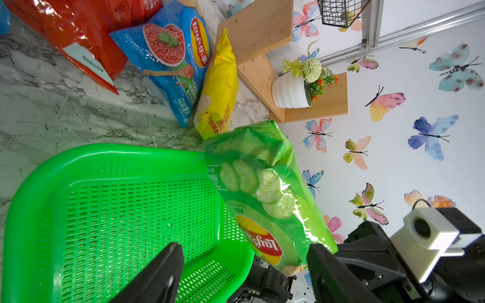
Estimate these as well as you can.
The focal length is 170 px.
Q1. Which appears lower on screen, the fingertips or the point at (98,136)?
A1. the fingertips

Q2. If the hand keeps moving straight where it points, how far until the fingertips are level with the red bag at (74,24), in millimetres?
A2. approximately 165 millimetres

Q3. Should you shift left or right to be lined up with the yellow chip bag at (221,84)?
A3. left

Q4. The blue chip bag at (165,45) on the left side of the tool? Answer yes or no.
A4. yes

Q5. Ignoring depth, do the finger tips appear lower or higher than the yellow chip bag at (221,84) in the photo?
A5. lower

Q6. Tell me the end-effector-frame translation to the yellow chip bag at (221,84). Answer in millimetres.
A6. 46 millimetres to the left, 52 millimetres up, 296 millimetres forward

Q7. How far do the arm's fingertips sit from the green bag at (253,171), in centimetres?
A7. approximately 7.1 centimetres

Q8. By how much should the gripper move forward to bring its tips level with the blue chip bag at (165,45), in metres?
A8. approximately 0.237 metres

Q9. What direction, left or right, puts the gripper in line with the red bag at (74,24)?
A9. left

